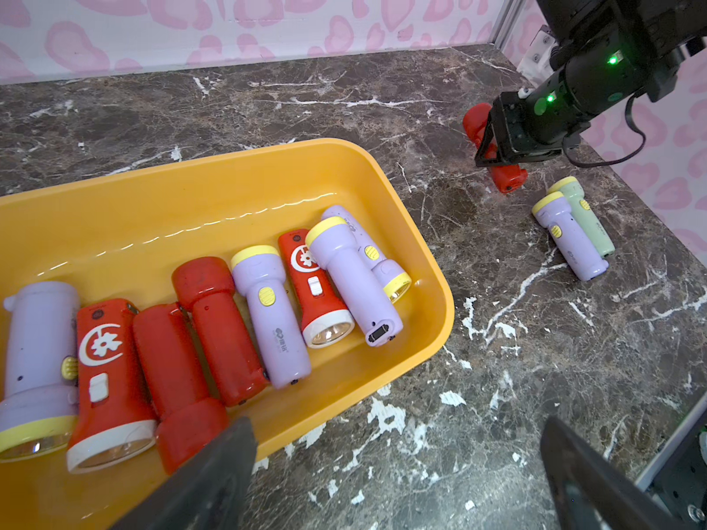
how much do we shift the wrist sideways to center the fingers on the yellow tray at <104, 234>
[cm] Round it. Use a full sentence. The left-right offset of the yellow tray at <104, 234> with respect to the end effector is 27 cm left.
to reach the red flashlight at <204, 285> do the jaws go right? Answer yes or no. No.
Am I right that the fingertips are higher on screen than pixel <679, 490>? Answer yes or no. Yes.
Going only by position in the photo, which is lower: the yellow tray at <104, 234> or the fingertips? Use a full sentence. In the photo, the fingertips appear lower than the yellow tray at <104, 234>.
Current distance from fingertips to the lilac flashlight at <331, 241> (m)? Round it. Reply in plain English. Straight-line range from the fingertips to the lilac flashlight at <331, 241>: 0.21 m.
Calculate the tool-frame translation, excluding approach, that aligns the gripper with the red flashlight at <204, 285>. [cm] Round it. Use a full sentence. To center the red flashlight at <204, 285> on the tool axis, the gripper moves 16 cm left and 4 cm down.
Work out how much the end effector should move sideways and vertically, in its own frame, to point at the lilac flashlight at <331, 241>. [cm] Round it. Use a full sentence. In the gripper's frame, pointing the fingers straight at the lilac flashlight at <331, 241> calls for a shift of 6 cm left and 2 cm down.
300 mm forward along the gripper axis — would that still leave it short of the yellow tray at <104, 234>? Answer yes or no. No.
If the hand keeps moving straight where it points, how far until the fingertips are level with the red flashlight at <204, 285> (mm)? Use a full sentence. For the fingertips to be even with the red flashlight at <204, 285>, the arm must advance 156 mm.
